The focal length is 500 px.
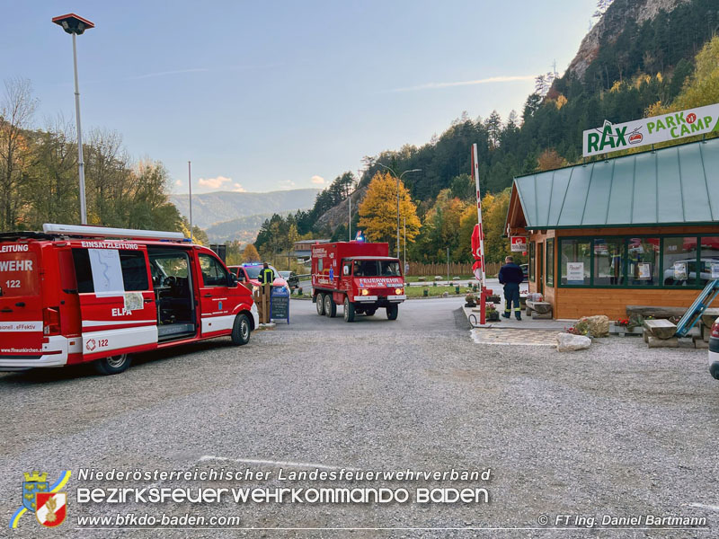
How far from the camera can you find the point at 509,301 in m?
15.8

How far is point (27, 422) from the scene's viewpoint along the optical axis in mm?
6086

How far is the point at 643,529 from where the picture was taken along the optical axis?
11.3ft

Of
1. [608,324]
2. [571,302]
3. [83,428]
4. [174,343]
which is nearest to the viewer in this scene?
[83,428]

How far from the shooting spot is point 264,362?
32.2 feet

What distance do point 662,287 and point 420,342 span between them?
23.2 ft

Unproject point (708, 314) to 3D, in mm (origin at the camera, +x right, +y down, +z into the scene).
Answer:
(7317, 951, 10430)

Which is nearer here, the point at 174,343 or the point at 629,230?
the point at 174,343

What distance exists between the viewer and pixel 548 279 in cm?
1597

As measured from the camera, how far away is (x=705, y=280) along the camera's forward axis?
43.4ft

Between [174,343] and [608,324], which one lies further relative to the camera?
[608,324]

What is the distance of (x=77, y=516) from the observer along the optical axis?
3.72 meters

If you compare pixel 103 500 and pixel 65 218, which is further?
pixel 65 218

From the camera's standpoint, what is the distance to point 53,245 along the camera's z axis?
26.1 feet

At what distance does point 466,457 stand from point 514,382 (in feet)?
11.6

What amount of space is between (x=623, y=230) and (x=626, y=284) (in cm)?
151

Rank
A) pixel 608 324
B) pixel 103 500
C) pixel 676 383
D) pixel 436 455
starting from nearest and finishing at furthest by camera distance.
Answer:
1. pixel 103 500
2. pixel 436 455
3. pixel 676 383
4. pixel 608 324

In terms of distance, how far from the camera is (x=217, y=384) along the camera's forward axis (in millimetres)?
7926

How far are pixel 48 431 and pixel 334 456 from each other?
3.46 m

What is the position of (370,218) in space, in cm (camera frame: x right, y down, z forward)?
(120, -541, 5300)

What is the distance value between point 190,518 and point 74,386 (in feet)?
18.1

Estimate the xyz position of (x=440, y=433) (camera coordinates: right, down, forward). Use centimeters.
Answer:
(89, 180, 545)

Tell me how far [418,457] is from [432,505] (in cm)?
90
